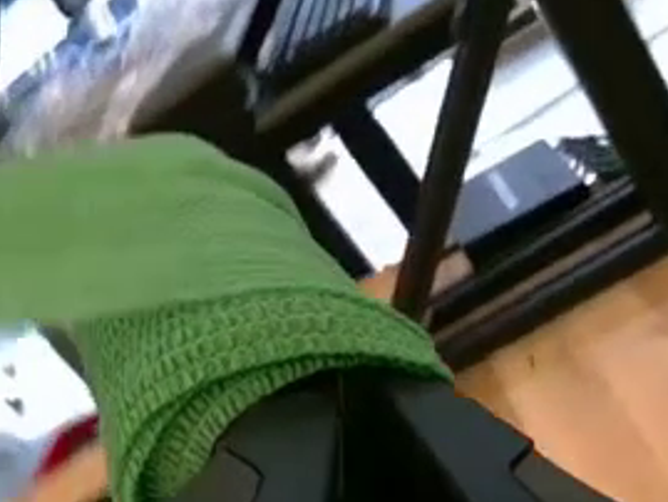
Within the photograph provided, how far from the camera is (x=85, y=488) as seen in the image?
0.721 m

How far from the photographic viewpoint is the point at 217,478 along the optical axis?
0.229 ft

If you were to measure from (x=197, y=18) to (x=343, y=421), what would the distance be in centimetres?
97.5

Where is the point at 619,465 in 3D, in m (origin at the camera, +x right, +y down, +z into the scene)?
(0.148, 0.113, 0.433)

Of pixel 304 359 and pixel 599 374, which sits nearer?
pixel 304 359

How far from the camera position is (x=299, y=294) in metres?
0.103

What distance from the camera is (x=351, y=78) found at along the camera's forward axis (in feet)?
2.794

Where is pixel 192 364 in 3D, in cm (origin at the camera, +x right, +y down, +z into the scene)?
(-1.7, 1.3, 9.5)

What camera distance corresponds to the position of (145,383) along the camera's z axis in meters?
0.096

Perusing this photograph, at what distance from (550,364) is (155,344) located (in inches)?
17.77

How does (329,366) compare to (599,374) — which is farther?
(599,374)

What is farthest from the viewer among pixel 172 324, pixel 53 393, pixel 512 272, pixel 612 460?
pixel 53 393

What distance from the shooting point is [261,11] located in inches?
40.53

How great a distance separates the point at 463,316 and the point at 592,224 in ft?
0.356

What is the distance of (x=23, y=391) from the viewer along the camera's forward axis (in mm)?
3461

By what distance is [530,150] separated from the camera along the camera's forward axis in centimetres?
67.7

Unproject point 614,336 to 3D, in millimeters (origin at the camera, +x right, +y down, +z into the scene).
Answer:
(169, 52, 505)

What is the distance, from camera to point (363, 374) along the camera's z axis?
96mm

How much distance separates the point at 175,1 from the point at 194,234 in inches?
41.69

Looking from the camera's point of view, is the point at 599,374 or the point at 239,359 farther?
the point at 599,374

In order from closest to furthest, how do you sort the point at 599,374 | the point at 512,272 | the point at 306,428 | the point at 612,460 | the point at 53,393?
the point at 306,428
the point at 612,460
the point at 599,374
the point at 512,272
the point at 53,393

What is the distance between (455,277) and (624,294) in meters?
0.131

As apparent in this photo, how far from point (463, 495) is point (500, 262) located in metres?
0.540
